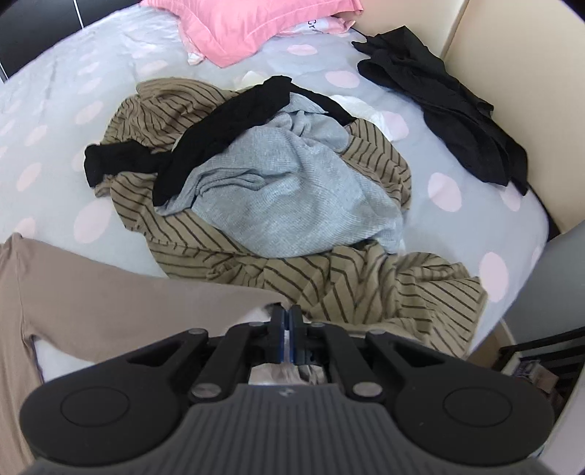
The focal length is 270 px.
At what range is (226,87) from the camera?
0.442m

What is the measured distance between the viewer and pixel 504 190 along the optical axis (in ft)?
1.255

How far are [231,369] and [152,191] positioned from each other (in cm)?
28.1

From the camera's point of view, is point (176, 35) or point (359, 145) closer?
point (359, 145)

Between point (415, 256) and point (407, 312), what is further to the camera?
point (415, 256)

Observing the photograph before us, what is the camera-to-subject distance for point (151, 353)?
72 mm

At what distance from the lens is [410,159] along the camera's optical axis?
1.266 feet

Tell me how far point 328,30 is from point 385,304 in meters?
0.727

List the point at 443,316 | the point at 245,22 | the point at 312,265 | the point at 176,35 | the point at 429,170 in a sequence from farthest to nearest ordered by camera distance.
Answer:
the point at 176,35 → the point at 245,22 → the point at 429,170 → the point at 443,316 → the point at 312,265

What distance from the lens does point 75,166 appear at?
356mm

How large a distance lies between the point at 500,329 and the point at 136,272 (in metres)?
1.049

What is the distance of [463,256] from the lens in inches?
12.84

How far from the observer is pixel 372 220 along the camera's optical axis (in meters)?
0.226

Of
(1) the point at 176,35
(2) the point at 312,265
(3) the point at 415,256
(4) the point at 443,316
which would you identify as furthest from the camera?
(1) the point at 176,35

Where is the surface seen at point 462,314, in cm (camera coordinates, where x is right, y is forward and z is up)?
(19.6, 25.7, -7.6)

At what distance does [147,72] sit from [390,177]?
57.0 cm

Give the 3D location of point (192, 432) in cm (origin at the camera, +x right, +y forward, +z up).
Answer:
(-1.8, 4.1, -3.6)

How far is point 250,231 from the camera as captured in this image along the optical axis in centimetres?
23.9

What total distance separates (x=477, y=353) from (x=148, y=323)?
969 mm

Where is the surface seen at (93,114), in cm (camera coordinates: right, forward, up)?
(-40.2, 41.1, 27.2)

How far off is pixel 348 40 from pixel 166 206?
63.0 centimetres

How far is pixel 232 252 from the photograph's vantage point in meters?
0.255

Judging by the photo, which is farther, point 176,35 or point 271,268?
point 176,35
